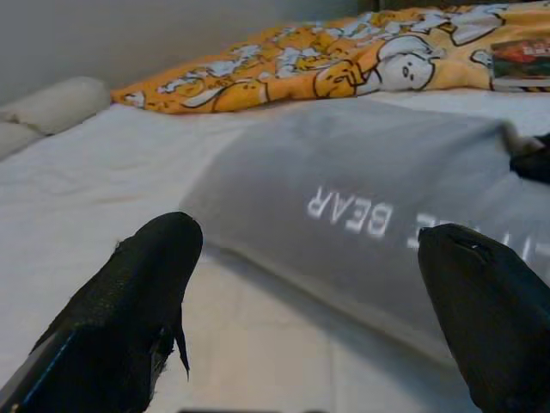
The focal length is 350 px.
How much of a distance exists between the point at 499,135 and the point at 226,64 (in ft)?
3.448

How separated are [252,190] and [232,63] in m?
0.972

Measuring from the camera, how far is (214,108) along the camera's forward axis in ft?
2.789

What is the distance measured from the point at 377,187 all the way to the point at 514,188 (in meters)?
0.088

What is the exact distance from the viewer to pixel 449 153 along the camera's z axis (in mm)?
247

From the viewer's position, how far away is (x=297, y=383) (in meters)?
0.292

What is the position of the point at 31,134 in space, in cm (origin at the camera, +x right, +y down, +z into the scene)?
(-68.5, -20.1, 97.4)

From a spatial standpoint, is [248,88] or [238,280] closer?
[238,280]

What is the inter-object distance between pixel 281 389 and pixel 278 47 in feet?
3.707

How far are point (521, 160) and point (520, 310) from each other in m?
0.224

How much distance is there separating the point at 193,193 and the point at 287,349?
7.12 inches

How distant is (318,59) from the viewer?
0.987 m

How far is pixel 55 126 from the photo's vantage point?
3.296 feet

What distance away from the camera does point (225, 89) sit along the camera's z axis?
2.786 ft

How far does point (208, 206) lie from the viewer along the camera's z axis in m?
0.342

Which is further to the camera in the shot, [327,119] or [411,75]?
[411,75]

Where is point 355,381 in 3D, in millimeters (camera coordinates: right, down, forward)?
(64, 142, 286)

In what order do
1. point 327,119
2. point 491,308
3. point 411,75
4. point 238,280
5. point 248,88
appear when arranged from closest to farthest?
point 491,308, point 327,119, point 238,280, point 411,75, point 248,88

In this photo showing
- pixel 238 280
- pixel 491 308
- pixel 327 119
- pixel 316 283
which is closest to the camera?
pixel 491 308

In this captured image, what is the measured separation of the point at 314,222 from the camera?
0.259 metres

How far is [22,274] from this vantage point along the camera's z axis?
0.494m

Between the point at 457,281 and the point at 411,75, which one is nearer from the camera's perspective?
the point at 457,281

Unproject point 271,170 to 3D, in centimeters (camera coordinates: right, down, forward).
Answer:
(-0.5, -3.1, 30.1)
